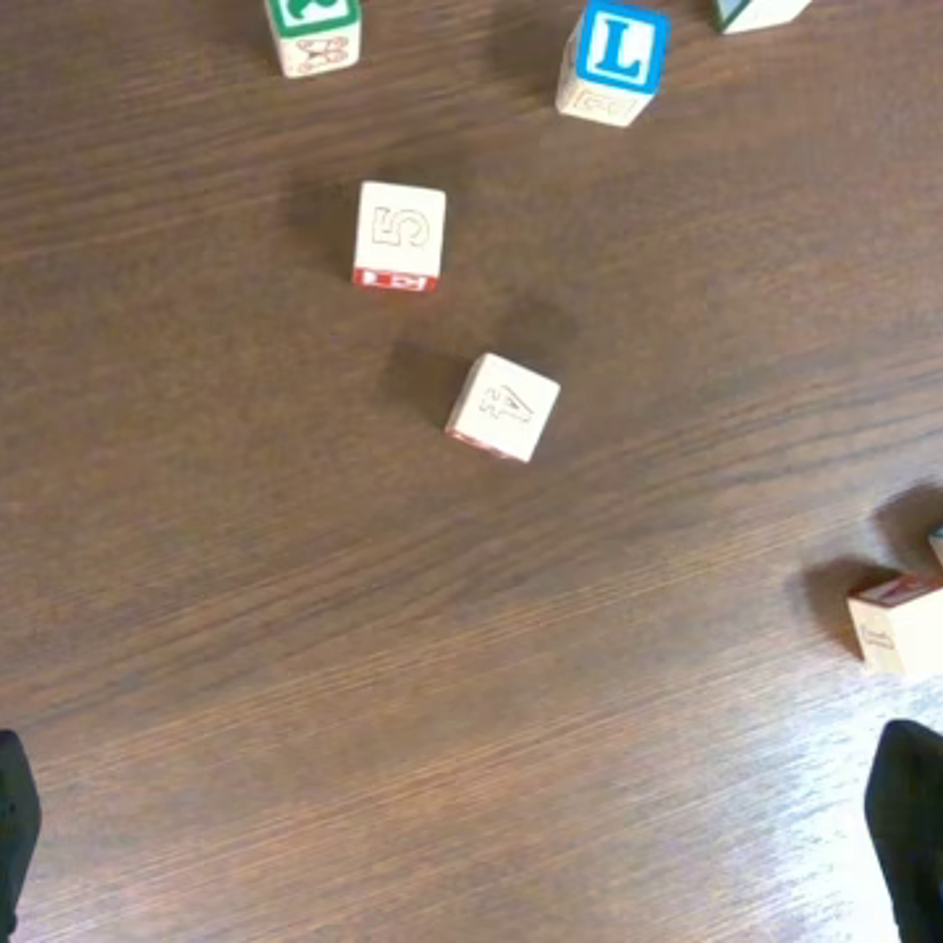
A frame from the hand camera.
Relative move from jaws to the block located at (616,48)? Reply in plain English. 5.8 cm to the right, 7.5 cm up and 27.3 cm forward from the fingertips.
